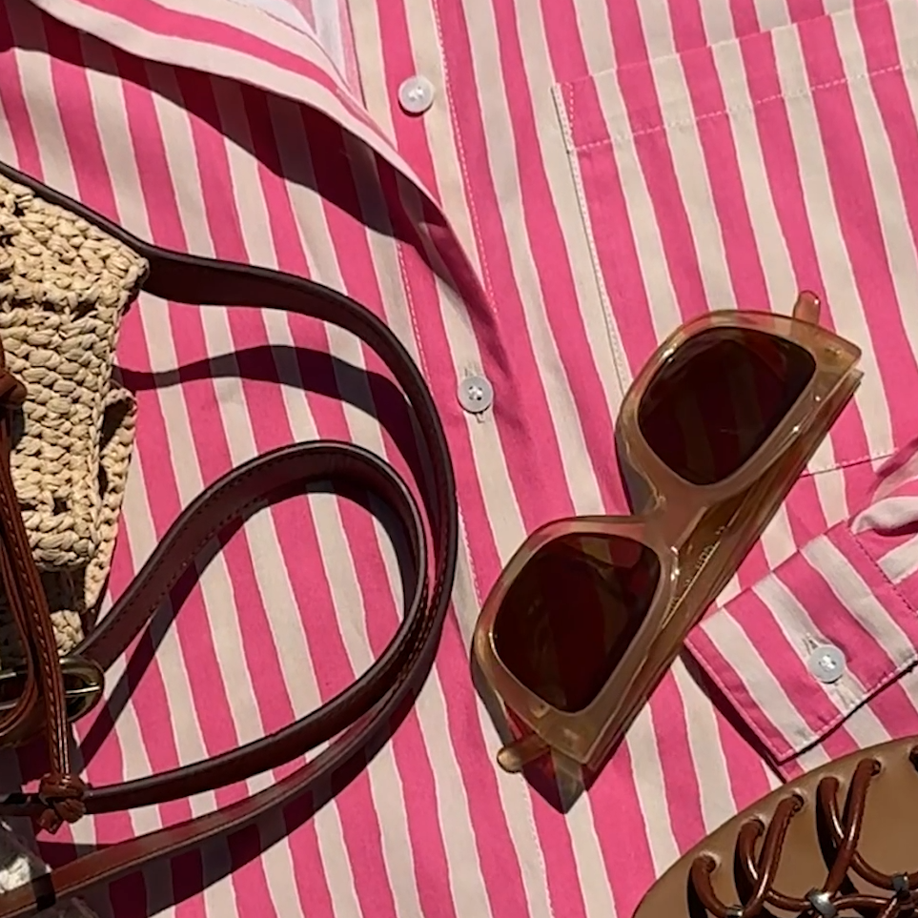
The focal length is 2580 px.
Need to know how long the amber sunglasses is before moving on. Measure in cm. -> 15.1
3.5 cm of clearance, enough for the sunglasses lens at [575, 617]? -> No.
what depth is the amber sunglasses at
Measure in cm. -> 68.9
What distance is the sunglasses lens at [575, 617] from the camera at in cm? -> 69.3
